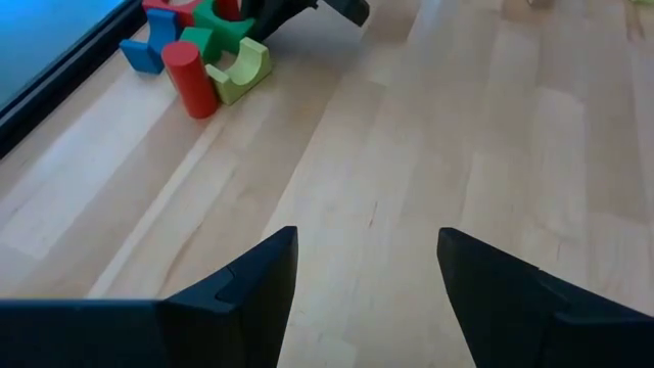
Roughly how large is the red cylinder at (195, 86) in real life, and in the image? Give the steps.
Physical span ≈ 6.5 cm
Endpoints: (175, 42), (208, 115)
Span in pixels = √((208 − 175)² + (115 − 42)²) = 80 px
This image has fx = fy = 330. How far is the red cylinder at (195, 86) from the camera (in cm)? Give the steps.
Distance from the camera = focal length × physical span ÷ span in pixels = 330 × 6.5 ÷ 80 = 26.8 cm
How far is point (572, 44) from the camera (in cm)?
36.3
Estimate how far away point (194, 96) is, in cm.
28.0
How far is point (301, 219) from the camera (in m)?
0.256
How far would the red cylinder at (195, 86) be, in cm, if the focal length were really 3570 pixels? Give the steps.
Distance from the camera = focal length × physical span ÷ span in pixels = 3570 × 6.5 ÷ 80 = 290.1 cm
